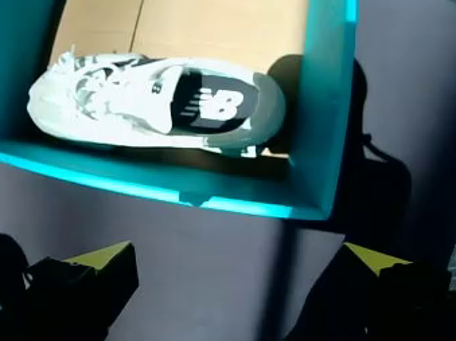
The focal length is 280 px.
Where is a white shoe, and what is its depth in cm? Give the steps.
Pixel: (113, 100)
Endpoints: (153, 147), (159, 59)
Size in pixels = sqrt((159 - 153)^2 + (147 - 59)^2) = 88 px
True size ≈ 7.4 cm
Distance = focal length * true size / size in pixels = 280 * 7.4 / 88 = 23.5 cm
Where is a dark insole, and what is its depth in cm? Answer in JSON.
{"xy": [211, 104], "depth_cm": 27.8}
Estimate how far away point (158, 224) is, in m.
0.329
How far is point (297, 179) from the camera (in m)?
0.275
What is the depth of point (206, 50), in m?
0.321
